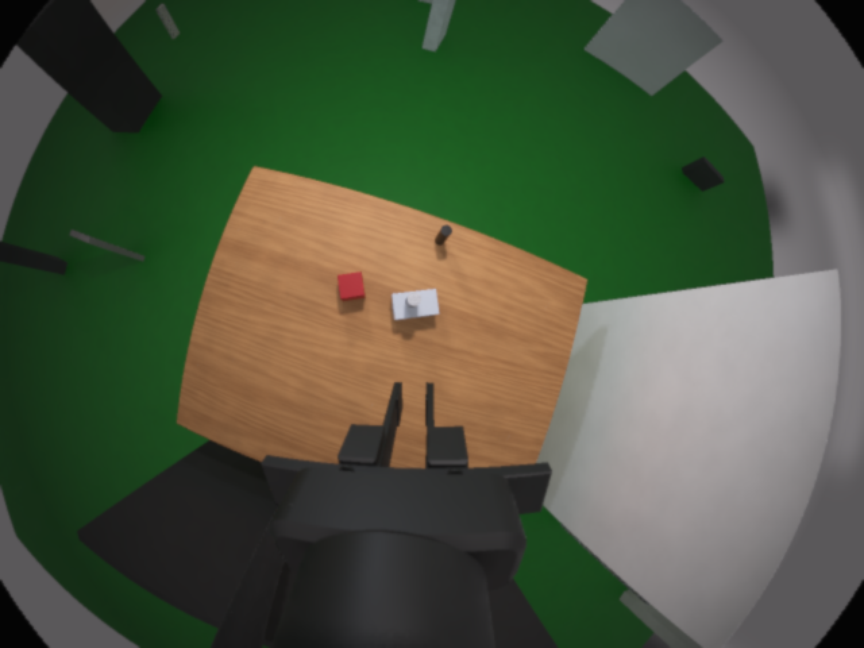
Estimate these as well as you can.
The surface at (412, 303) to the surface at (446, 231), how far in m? ~0.15 metres
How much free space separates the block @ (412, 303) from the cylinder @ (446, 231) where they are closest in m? ~0.09 metres
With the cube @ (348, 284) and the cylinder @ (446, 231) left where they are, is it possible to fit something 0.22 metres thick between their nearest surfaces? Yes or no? no
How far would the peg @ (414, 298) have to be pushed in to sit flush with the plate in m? ~0.05 metres
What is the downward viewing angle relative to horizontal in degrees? ~80 degrees
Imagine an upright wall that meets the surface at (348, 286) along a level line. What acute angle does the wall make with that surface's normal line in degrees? ~0 degrees
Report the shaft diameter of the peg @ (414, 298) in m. ~0.02 metres
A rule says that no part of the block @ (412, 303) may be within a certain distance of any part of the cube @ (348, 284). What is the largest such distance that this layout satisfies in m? ~0.05 metres
